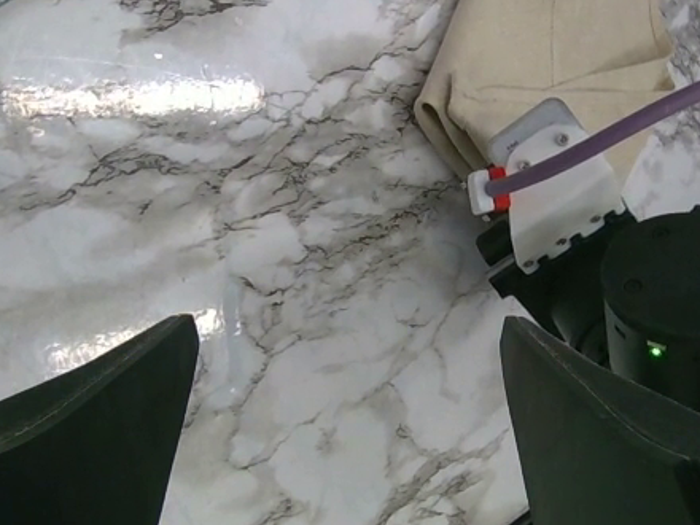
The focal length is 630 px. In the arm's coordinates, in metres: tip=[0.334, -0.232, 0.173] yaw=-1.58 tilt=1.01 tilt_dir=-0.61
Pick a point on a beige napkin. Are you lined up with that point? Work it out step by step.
Beige napkin: at (557, 18)
Where the gripper would land if it went straight down: (113, 270)
Gap right in the image: about 0.312 m
Gap up in the image: about 0.156 m
Image right, in the arm's axes = (cos(yaw), sin(yaw)) = (cos(-1.58), sin(-1.58)) = (-0.009, -1.000)
Image up, in the arm's axes = (-sin(yaw), cos(yaw)) = (1.000, -0.009)
Move = gap right * image right + gap up * image up = 0.312 * (-0.009, -1.000) + 0.156 * (1.000, -0.009) = (0.153, -0.313) m
Target = tip + move = (0.334, -0.232) + (0.153, -0.313) = (0.487, -0.545) m
Distance to move = sqrt(0.153^2 + (-0.313)^2) = 0.348 m
Lined up (within 0.02 m)? 0.348 >= 0.02, so no
